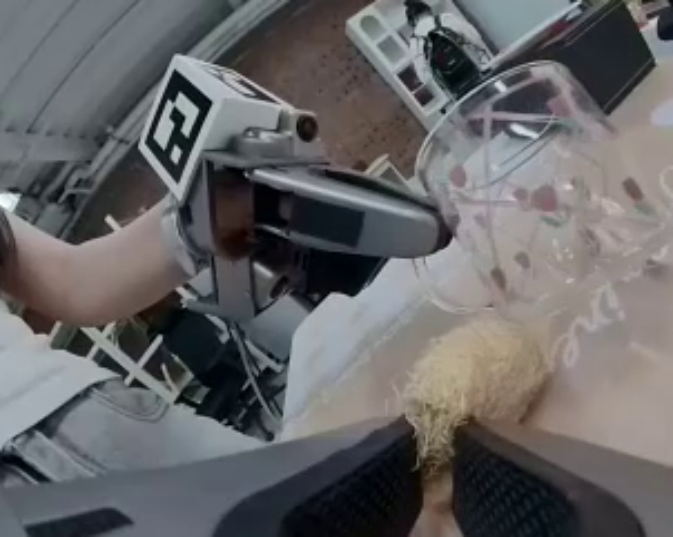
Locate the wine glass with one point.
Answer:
[527, 199]

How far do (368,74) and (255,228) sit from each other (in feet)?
10.978

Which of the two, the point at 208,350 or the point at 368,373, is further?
the point at 208,350

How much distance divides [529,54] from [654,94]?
144mm

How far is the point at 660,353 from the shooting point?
92mm

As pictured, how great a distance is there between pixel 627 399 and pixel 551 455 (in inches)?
2.53

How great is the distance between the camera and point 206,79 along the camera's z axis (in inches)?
6.78

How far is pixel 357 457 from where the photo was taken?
0.082m

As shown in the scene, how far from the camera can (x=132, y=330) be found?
120.31 inches

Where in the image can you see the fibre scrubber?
[473,379]

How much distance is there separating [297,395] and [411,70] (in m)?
3.196

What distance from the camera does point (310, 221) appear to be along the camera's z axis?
0.564 feet

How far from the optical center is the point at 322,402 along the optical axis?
0.306 metres

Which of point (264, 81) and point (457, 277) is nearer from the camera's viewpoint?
point (457, 277)

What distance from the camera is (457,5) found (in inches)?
107.50

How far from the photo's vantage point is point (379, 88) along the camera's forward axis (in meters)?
3.016

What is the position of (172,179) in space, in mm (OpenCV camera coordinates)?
(-96, -49, 192)

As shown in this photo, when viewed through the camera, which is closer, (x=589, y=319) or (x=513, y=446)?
(x=513, y=446)

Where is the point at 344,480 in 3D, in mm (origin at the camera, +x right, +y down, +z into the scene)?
(0, 48, 71)
